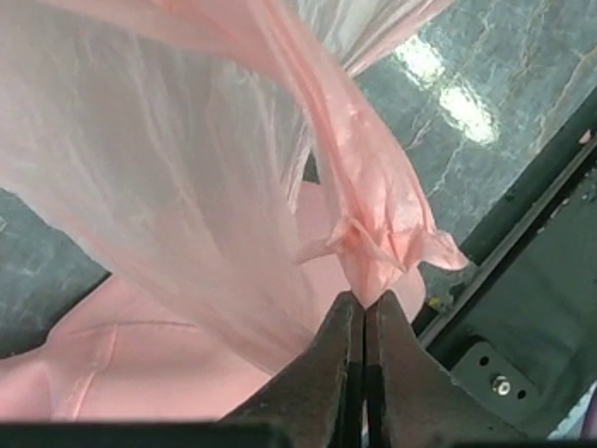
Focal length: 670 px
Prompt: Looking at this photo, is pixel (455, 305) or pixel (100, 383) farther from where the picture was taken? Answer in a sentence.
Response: Measured from the camera, the farther of pixel (455, 305) and pixel (100, 383) is pixel (455, 305).

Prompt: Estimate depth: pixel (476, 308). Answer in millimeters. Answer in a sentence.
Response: The camera's distance to pixel (476, 308) comes out to 386 mm.

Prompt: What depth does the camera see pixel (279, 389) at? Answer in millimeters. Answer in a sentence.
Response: Along the camera's viewing axis, pixel (279, 389) is 91 mm out.

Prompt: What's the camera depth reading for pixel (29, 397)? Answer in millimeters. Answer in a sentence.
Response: The picture puts pixel (29, 397) at a depth of 275 mm.

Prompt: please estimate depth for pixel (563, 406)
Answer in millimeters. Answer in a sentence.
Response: The depth of pixel (563, 406) is 420 mm.

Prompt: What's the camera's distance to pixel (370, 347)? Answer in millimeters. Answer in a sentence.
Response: Pixel (370, 347) has a depth from the camera of 109 mm.

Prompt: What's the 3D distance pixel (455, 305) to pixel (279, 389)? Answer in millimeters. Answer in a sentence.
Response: The direct distance between pixel (455, 305) and pixel (279, 389) works out to 317 mm.

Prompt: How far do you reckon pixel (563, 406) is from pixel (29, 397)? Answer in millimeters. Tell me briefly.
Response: Straight-line distance, pixel (563, 406) to pixel (29, 397): 317 mm.

